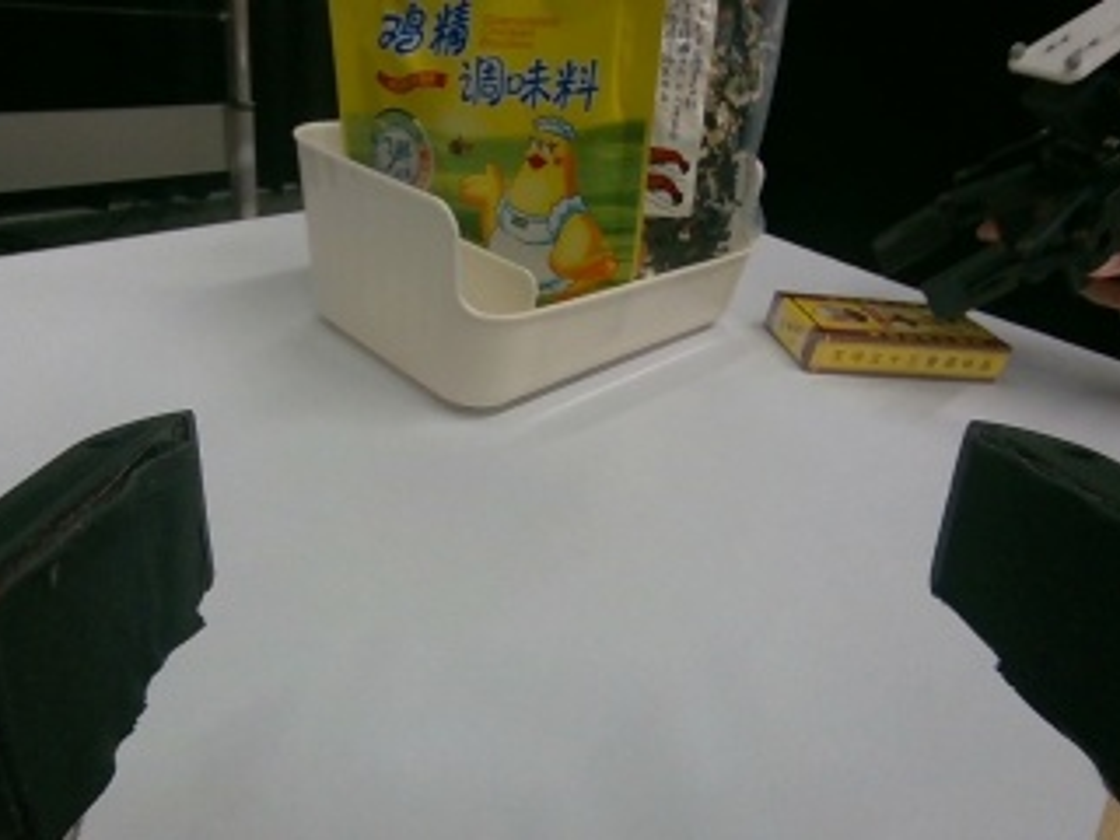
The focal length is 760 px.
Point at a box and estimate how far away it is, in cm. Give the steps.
Position in the image: (887, 334)
Opposite edges: (767, 331), (1005, 344)
Span in the image = sqrt((1005 - 767)**2 + (344 - 331)**2) = 238 px
Real span ~ 13.3 cm
Distance from the camera = focal length * real span / span in the image = 760 * 13.3 / 238 = 42.5 cm
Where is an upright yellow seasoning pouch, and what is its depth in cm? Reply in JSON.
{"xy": [502, 120], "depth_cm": 32.4}
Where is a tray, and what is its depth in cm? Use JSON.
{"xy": [460, 299], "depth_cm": 29.5}
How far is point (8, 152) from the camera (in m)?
1.482
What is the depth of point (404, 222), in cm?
30.0
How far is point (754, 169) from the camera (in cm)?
40.0
